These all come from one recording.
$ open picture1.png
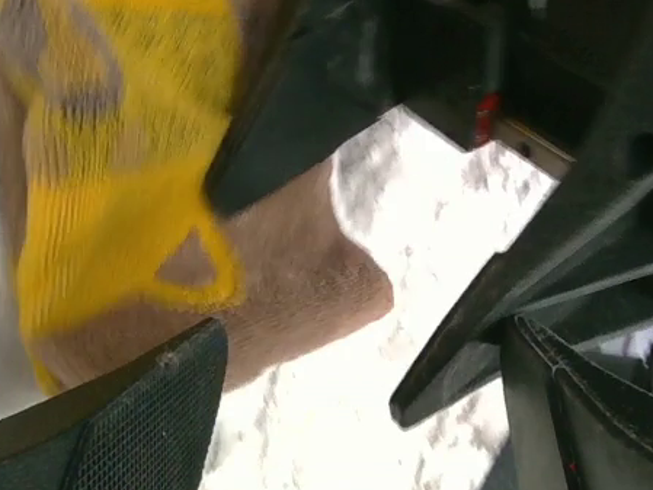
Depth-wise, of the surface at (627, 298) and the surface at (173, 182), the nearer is the surface at (627, 298).
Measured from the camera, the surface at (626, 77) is 4.5 inches away.
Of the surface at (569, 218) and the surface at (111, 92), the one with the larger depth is the surface at (111, 92).
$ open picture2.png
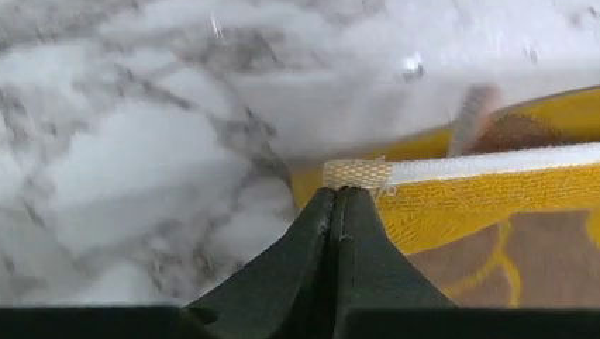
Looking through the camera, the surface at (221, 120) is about 7.5 inches away.
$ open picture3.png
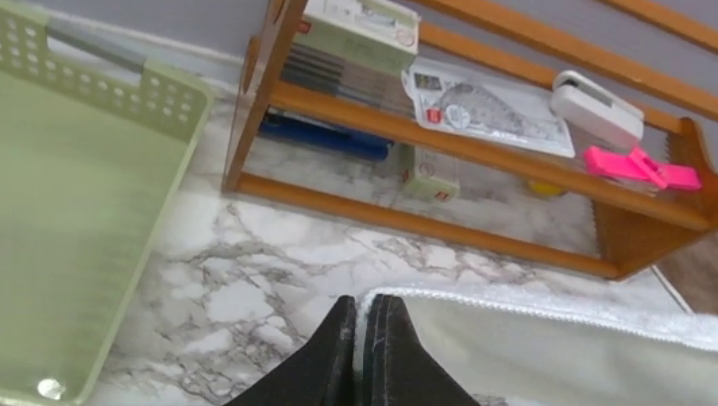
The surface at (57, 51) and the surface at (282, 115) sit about 8.1 inches from each other.
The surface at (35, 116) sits 21.4 inches from the camera.
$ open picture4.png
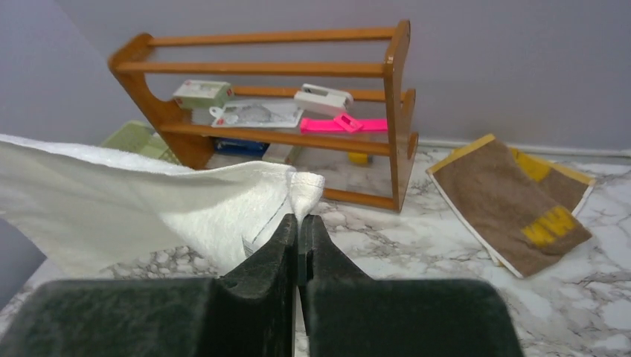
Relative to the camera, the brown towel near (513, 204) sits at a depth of 20.2 inches.
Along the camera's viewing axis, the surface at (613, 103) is 20.3 inches out.
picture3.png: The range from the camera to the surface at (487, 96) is 21.7 inches.
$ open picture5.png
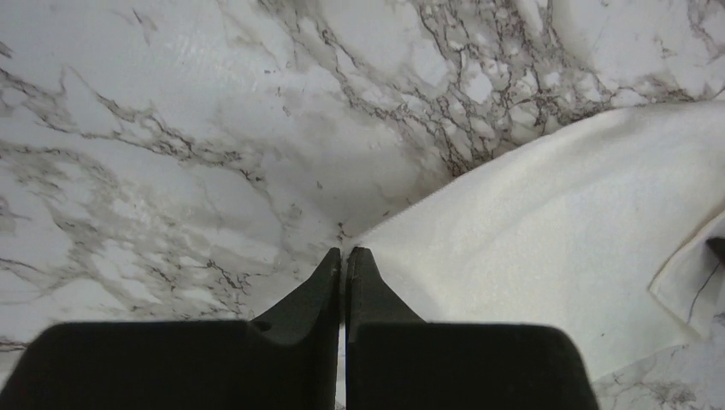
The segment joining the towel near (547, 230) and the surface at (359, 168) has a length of 7.3 inches.
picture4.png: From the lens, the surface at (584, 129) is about 22.2 inches away.
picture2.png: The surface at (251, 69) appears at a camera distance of 7.5 inches.
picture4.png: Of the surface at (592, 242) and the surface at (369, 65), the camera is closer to the surface at (369, 65).
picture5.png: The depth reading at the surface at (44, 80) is 7.8 inches.
